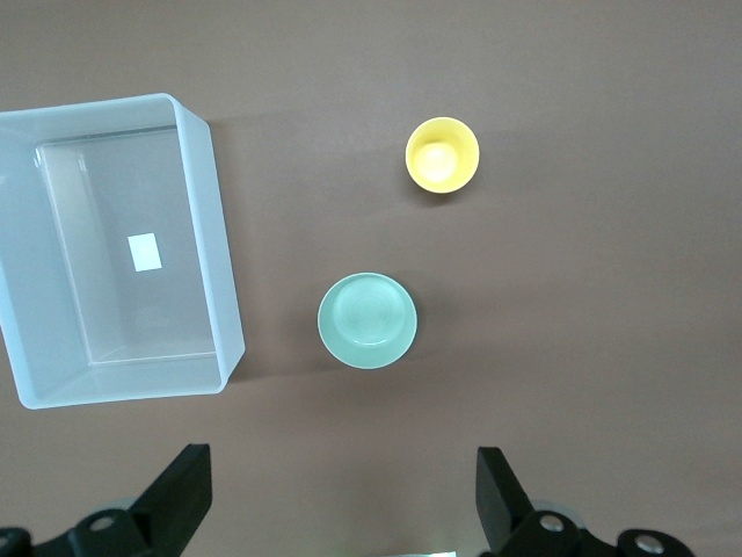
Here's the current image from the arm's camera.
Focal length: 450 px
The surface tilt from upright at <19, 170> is 8°.
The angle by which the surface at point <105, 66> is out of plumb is 90°.
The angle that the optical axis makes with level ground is 78°.
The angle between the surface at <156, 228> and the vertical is 87°.
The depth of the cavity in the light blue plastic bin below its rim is 4.5 inches.
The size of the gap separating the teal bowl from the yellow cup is 4.7 inches.
